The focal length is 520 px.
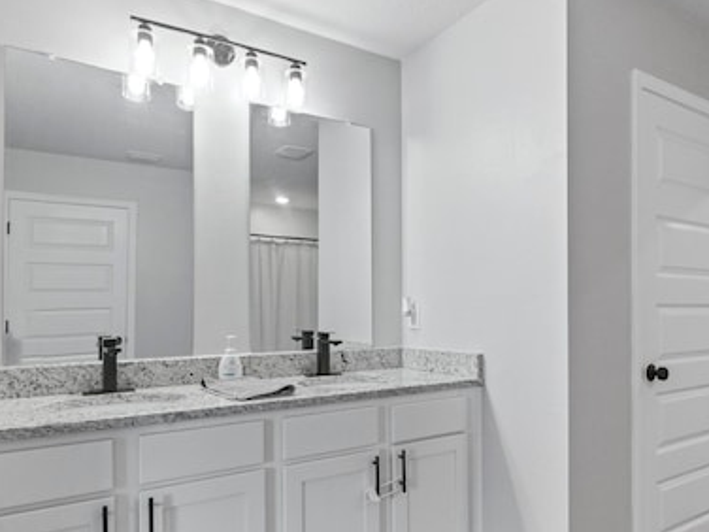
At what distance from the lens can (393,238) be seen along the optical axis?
2.54 m

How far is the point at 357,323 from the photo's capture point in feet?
7.91

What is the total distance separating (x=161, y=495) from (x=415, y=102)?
77.5 inches

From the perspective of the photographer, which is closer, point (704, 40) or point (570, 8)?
point (570, 8)

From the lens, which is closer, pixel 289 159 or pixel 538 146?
pixel 538 146

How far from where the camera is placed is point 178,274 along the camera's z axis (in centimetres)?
207

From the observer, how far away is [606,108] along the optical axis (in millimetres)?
1888

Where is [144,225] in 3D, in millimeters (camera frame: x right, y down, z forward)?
(-786, -144, 2026)

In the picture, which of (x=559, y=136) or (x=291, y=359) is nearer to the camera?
(x=559, y=136)

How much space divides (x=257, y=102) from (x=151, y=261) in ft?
2.57

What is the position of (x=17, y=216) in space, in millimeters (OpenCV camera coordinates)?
(-1128, -159, 1837)

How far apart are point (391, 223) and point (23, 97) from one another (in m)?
1.50

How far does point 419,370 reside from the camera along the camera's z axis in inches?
92.9

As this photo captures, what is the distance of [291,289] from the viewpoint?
90.0 inches

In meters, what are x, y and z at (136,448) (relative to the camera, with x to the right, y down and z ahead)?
(-0.59, 0.50, 1.43)

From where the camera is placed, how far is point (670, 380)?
202 centimetres

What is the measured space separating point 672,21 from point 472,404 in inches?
69.7

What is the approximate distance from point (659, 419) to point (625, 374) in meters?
0.31

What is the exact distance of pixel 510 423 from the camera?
1935 mm

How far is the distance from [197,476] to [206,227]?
3.33 ft

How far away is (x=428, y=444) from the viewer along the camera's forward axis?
1.93 m
